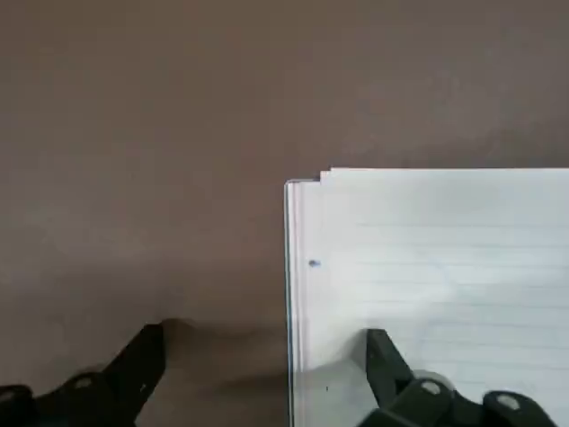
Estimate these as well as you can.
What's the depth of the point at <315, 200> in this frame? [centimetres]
14.4 cm
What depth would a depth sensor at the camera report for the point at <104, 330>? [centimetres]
15.0 cm
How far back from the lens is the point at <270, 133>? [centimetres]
15.0 cm
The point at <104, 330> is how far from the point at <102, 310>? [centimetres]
0.9 cm
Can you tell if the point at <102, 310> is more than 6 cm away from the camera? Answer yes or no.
yes
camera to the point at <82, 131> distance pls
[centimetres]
15.2 cm
